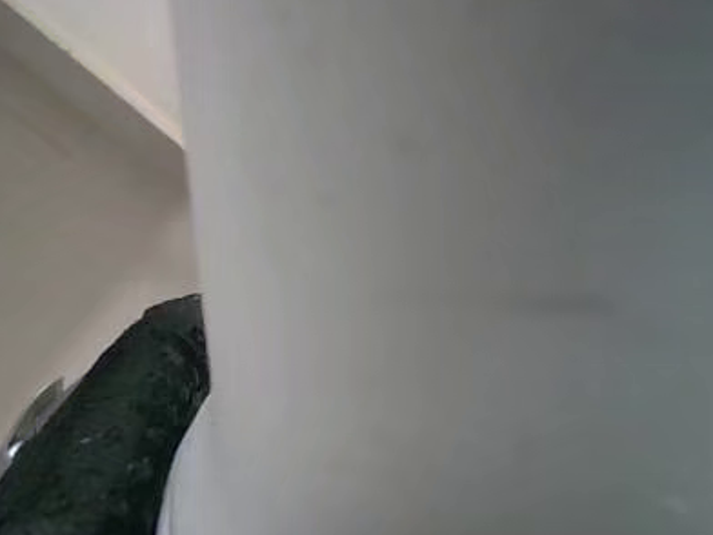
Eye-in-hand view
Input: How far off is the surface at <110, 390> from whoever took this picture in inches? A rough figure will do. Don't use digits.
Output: three inches
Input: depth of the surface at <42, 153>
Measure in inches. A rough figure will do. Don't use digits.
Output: thirty-six inches
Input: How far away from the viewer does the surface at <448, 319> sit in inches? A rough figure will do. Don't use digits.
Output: two inches
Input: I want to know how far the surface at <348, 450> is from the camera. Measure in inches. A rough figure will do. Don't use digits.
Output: two inches
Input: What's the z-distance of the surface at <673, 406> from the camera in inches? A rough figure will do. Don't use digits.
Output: two inches
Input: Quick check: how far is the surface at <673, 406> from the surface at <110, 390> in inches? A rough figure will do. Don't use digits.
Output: two inches
